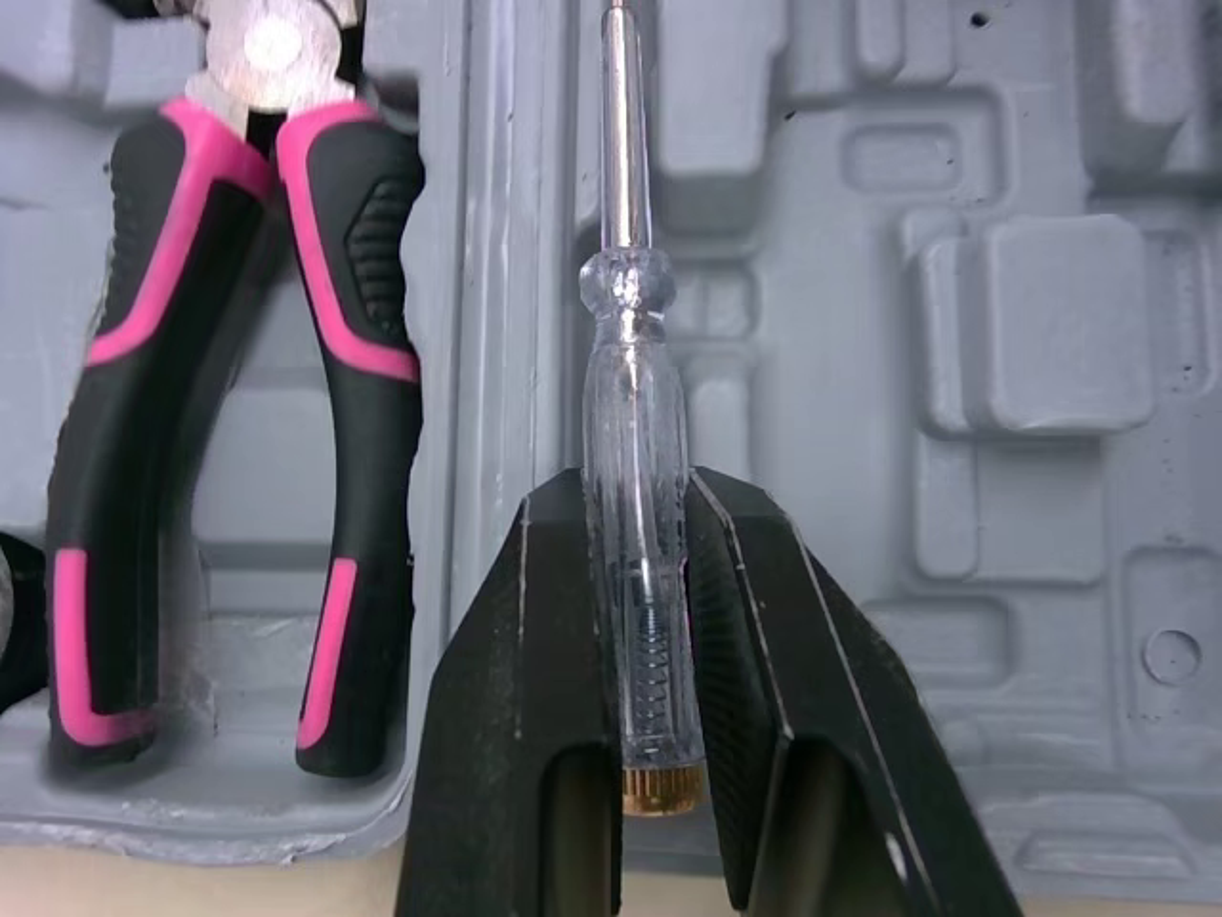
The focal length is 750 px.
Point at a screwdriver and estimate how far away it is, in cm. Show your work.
Pixel: (627, 365)
Endpoints: (585, 410), (684, 405)
Size in the image = sqrt((684 - 585)^2 + (410 - 405)^2) = 99 px
Physical size ≈ 1.3 cm
Depth = focal length * physical size / size in the image = 750 * 1.3 / 99 = 9.8 cm
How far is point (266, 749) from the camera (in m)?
0.116
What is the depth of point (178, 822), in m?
0.102
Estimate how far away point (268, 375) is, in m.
0.124
